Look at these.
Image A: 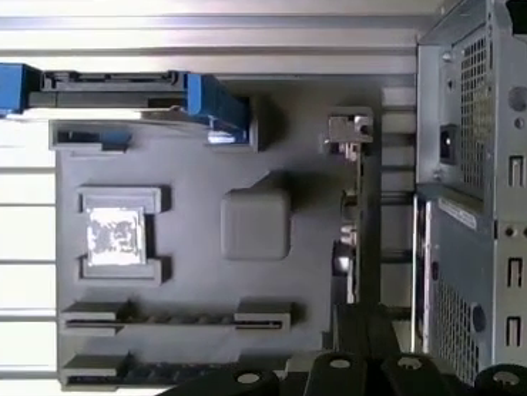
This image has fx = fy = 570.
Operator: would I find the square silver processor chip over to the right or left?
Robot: left
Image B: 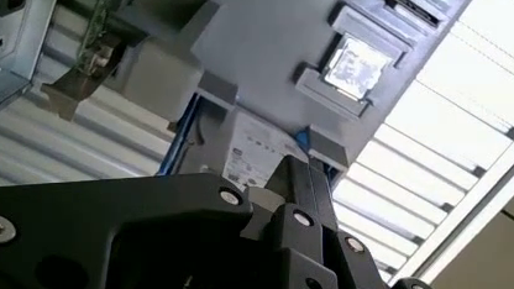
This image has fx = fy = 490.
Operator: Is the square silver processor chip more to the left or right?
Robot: right
